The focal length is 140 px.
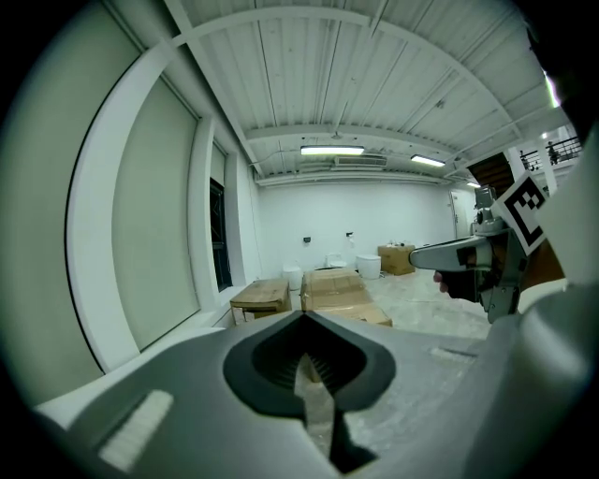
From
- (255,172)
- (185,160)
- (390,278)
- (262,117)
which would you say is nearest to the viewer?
(185,160)

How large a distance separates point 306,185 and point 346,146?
1409mm

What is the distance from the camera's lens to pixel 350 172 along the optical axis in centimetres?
286.8

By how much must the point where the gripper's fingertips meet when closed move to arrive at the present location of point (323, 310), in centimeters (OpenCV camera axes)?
(16.8, 46.3, 88.8)

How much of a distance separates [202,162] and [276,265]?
2.489 metres

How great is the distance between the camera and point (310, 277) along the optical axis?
1269 millimetres

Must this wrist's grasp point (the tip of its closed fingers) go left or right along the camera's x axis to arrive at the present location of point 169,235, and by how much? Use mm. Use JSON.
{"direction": "left", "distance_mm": 1011}

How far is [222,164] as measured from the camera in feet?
5.801

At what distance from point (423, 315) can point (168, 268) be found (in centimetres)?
246.7

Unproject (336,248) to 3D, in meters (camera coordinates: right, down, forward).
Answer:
(0.857, 0.157, 3.265)

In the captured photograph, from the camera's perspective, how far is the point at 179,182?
957 millimetres

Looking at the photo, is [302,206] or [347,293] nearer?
[347,293]

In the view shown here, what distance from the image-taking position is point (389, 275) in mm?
2739

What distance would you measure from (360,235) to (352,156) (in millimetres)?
1797

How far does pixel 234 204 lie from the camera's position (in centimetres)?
186.8

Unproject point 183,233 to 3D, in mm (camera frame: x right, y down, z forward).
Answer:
(-1010, -73, 1027)

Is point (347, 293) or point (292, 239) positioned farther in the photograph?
point (292, 239)

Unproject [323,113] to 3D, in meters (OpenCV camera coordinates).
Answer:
(0.333, -1.837, 1.598)

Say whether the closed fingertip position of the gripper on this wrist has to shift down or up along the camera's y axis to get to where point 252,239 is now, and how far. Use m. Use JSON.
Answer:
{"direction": "up", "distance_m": 0.100}

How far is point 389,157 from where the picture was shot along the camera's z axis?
2.597m

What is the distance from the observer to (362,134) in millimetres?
1782

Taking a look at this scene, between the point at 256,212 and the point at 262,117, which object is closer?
the point at 262,117

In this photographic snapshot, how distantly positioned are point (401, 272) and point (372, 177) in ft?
7.501

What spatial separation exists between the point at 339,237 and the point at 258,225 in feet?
6.045

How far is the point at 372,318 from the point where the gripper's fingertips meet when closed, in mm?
913

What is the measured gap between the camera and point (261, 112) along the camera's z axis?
4.870ft

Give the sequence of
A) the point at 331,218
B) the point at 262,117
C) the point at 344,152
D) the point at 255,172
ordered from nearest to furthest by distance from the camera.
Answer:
the point at 262,117 < the point at 344,152 < the point at 255,172 < the point at 331,218
